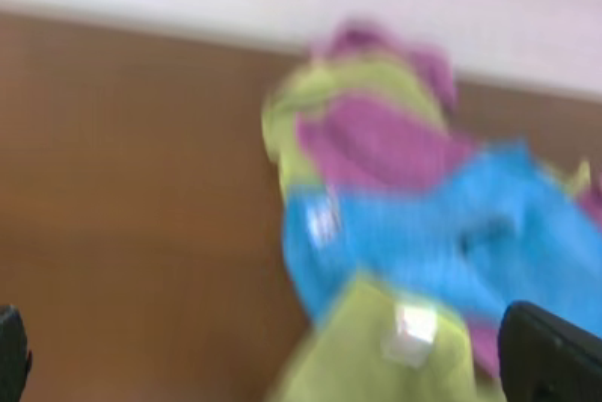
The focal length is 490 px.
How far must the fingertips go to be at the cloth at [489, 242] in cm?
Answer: ~30.0cm
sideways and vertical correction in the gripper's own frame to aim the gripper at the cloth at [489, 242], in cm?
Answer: right by 16.4cm, then down by 12.2cm
